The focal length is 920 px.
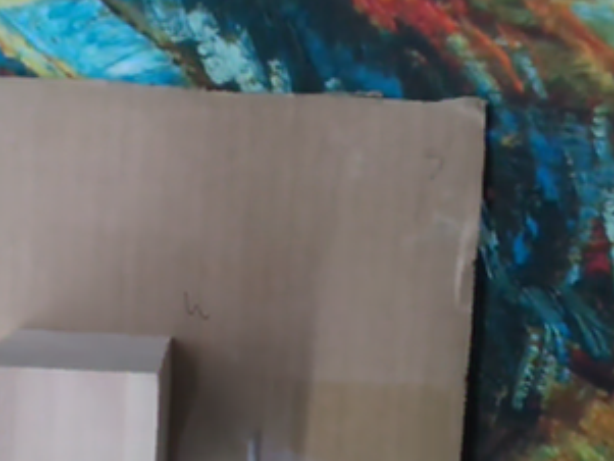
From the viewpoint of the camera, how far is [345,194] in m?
0.34

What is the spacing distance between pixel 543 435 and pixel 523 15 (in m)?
0.15

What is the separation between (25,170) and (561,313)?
0.669 ft

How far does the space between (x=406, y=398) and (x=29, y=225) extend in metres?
0.15

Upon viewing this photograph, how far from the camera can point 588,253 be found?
13.81 inches

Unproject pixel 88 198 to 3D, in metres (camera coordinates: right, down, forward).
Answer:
(-0.079, -0.012, 0.328)

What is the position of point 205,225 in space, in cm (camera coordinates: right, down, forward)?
(-3.7, -0.2, 33.2)

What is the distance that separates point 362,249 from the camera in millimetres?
338

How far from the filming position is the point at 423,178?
338 millimetres

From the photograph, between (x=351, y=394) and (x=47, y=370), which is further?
(x=351, y=394)

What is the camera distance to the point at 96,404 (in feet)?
0.91

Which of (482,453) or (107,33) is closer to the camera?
(107,33)

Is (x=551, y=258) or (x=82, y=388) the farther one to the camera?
(x=551, y=258)

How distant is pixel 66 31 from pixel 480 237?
0.17 m

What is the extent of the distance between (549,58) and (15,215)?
0.656 feet

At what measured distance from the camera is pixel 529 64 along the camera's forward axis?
34.1 cm

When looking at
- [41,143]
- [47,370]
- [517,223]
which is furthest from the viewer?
[517,223]

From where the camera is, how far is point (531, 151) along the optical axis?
1.130ft

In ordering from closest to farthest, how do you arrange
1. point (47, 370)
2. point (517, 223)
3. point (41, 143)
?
point (47, 370) < point (41, 143) < point (517, 223)

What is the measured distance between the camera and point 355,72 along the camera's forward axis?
13.24 inches

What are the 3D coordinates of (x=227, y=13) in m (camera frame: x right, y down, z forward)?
(-0.029, -0.077, 0.331)

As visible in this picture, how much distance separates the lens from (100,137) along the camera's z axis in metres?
0.33
